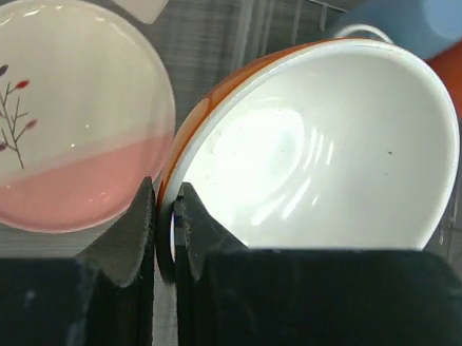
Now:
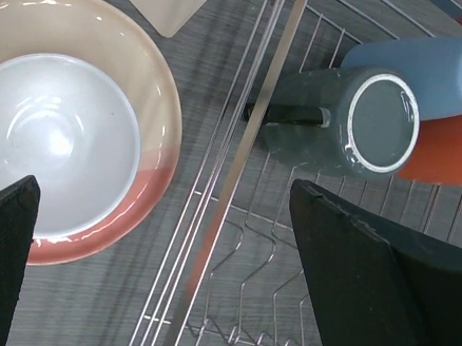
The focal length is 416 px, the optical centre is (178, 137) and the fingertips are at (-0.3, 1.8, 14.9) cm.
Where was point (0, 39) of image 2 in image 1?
[8, 49]
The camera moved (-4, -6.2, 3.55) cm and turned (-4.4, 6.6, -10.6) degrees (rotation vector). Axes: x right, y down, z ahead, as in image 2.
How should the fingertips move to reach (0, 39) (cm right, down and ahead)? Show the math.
In image 1: (8, 49)
Lens distortion: small
With the camera's turn undone = (8, 49) rotated by (4.4, -6.6, 10.6) degrees = (-31, -28)
Shift in y = -28 − 39 = -67 px
Pixels from centre = -28 − 137 = -165 px
Depth = (focal length × move down − pixels from centre × move ahead) ÷ shift = (416 × (-6.2) − (-165) × 3.55) ÷ (-67) = (-2579.2 − (-585.75)) ÷ (-67) = -1993.45 ÷ (-67) = 29.8 cm
Right of the camera = (x − centre x) × depth ÷ focal length = (0 − 178) × 29.8 ÷ 416 = -12.8 cm
Down from the camera = (y − centre y) × depth ÷ focal length = (39 − 137) × 29.8 ÷ 416 = -7.0 cm
From the fingertips = (right, down, depth) − fingertips = (-12.8, -7.0, 29.8) − (-0.3, 1.8, 14.9) = (-12.5, -8.8, 14.9) cm
Would the fingertips close on that exact spot? no
